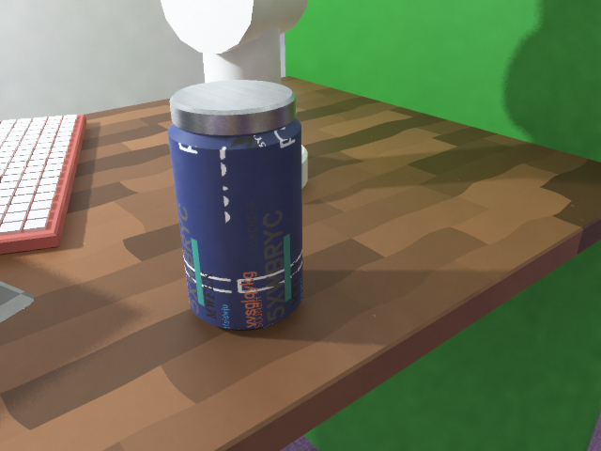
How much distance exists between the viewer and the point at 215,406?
0.299 meters

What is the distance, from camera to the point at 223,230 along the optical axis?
315 millimetres

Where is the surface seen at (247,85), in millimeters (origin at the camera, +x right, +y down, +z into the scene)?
(-33, -87, 336)

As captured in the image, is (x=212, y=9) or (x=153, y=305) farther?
(x=212, y=9)

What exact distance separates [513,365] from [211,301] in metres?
0.609

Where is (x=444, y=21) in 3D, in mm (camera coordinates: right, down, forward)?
(190, -269, 718)

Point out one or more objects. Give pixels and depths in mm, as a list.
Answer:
- jar (238, 200): 306 mm

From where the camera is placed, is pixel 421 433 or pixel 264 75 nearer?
pixel 264 75

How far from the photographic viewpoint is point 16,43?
0.915 m

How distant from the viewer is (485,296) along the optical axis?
0.401 meters

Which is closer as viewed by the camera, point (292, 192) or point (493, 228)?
point (292, 192)

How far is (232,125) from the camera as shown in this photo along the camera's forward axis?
0.289 m

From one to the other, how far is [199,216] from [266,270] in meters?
0.052

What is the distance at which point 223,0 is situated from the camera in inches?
17.33

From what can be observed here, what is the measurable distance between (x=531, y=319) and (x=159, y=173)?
20.97 inches

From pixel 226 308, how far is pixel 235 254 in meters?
0.041

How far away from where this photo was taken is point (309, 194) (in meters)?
0.543

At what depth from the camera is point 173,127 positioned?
316 mm
